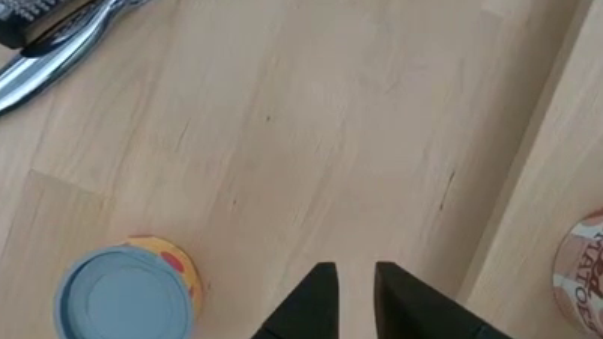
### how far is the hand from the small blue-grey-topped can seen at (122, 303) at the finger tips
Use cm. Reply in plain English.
I estimate 16.1 centimeters.

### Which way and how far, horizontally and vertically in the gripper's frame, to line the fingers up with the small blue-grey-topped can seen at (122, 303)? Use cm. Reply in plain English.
Move the gripper 10.0 centimeters left and 6.9 centimeters down.

